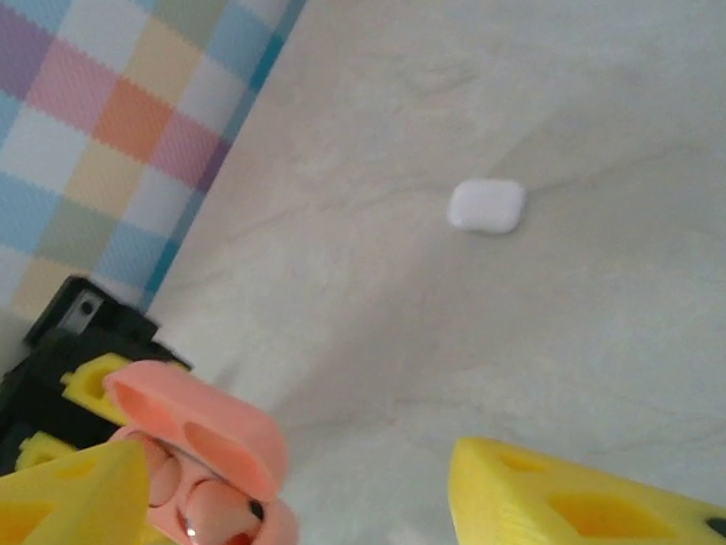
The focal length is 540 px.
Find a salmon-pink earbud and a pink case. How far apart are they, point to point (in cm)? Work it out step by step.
Salmon-pink earbud: at (219, 514), depth ≈ 12.5 cm
Pink case: at (217, 433), depth ≈ 12.4 cm
Gap across the image ≈ 1.9 cm
Depth gap = 12.5 − 12.4 = 0.1 cm
Total distance = √(gap across the image² + depth gap²) = √(1.9² + 0.1²) = 1.9 cm
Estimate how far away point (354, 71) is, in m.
0.625
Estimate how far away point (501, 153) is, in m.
0.463
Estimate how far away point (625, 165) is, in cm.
39.0
